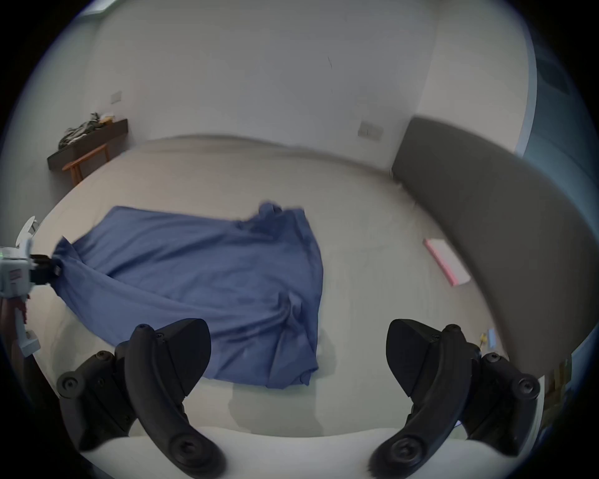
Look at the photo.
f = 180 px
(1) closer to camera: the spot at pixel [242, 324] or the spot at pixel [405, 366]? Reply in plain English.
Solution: The nearer one is the spot at pixel [405, 366].
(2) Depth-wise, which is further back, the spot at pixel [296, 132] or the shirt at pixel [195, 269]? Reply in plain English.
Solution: My answer is the spot at pixel [296, 132].
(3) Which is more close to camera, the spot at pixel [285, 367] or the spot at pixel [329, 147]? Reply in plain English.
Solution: The spot at pixel [285, 367], I think.
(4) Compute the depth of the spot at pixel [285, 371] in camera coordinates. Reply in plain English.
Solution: About 20.3 cm.
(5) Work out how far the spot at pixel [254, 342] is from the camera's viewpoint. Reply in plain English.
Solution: 23.2 cm or so.
